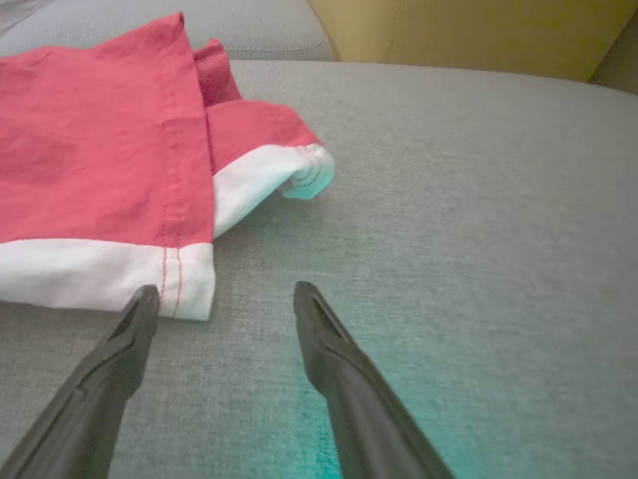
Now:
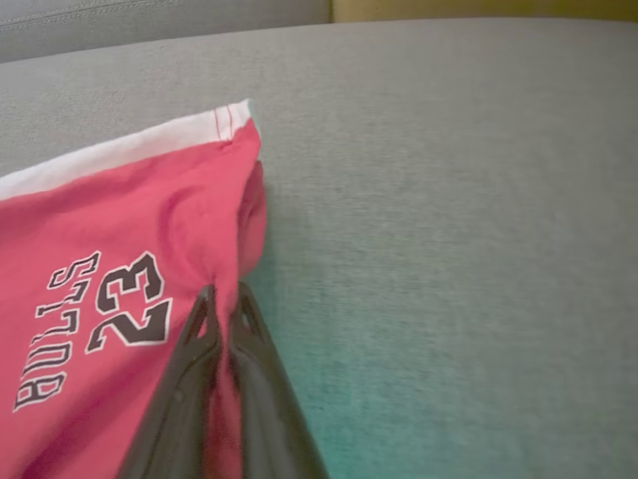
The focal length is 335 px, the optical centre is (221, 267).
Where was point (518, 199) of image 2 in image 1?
[536, 123]
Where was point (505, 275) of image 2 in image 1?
[546, 155]
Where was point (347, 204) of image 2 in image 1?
[410, 115]
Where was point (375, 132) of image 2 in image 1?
[415, 87]
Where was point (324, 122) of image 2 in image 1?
[375, 81]
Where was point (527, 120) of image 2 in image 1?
[523, 92]
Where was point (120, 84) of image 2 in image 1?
hidden
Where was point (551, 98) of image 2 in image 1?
[534, 86]
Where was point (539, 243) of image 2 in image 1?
[562, 143]
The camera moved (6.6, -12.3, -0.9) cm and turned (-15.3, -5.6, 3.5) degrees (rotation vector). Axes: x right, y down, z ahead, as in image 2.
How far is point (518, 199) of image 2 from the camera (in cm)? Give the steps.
In image 1: (536, 123)
Lens distortion: too large to triangulate
Depth ≈ 16.5 cm
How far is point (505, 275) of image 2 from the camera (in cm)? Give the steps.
In image 1: (546, 155)
Lens distortion: too large to triangulate
Depth ≈ 14.8 cm
